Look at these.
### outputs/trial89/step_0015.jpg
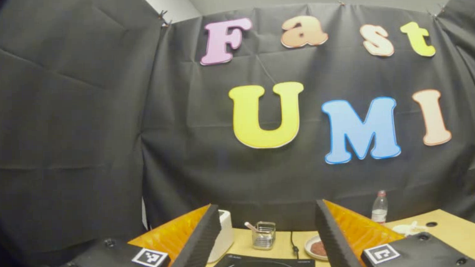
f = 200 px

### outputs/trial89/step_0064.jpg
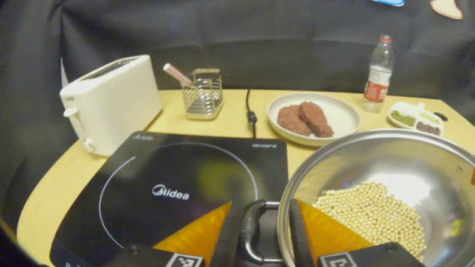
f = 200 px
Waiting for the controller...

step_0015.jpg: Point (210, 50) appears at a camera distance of 107.6 cm.
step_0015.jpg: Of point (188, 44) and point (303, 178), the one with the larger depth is point (188, 44).
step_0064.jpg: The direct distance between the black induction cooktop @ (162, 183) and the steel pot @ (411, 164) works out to 36.3 cm.
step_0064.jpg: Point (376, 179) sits 23.9 cm from the camera.
